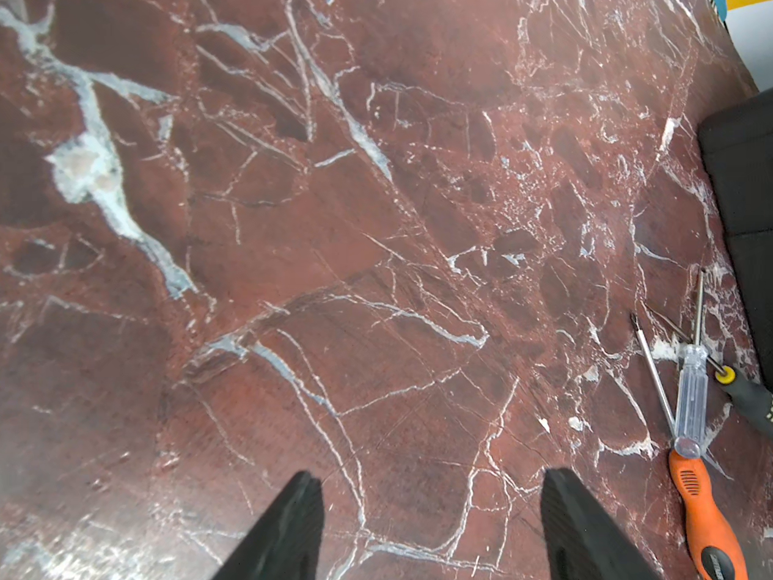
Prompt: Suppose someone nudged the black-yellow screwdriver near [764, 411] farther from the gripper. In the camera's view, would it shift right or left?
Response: Right.

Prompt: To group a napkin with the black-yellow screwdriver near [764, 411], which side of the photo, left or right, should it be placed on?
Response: Right.

